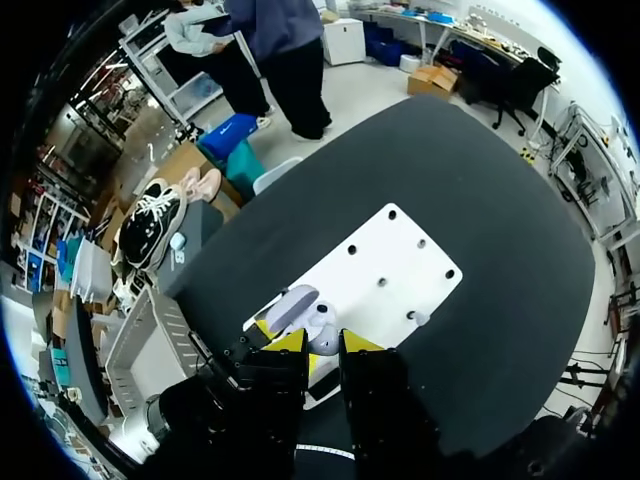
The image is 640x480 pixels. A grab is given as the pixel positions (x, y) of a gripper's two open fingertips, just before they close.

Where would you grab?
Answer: [[407, 330], [421, 304]]

